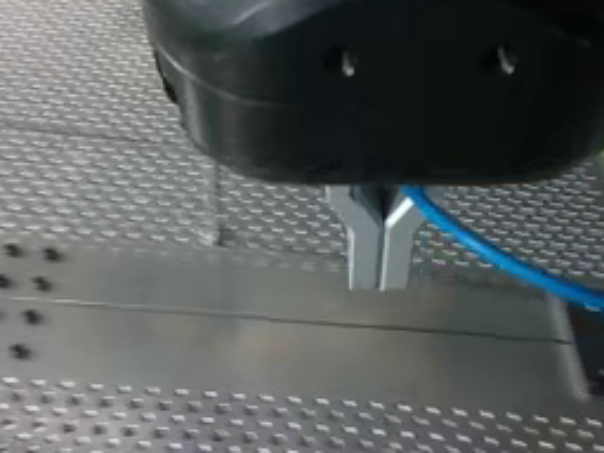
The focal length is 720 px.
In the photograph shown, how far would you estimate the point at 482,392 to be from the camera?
0.528 meters

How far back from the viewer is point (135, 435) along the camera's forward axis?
0.488 meters

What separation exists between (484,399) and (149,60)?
0.485m

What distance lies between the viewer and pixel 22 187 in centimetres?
63.0

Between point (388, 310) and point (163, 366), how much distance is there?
0.179 metres

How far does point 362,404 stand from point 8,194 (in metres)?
0.350

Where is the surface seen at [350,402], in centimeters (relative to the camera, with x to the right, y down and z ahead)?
(3.5, 12.7, 51.7)

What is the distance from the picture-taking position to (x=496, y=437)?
1.657 ft

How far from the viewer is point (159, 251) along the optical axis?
595 mm

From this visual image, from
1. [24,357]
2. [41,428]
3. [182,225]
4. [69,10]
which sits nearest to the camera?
[41,428]

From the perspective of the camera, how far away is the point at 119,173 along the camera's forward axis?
2.134ft

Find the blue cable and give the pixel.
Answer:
(546,284)

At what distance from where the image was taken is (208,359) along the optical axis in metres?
0.530

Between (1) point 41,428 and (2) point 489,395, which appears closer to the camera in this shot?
(1) point 41,428

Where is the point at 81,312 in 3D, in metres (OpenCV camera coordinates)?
(-0.167, 0.065, 0.550)

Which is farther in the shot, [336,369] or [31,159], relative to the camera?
[31,159]

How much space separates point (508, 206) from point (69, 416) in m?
0.414

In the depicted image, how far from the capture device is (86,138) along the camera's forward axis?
0.676 meters
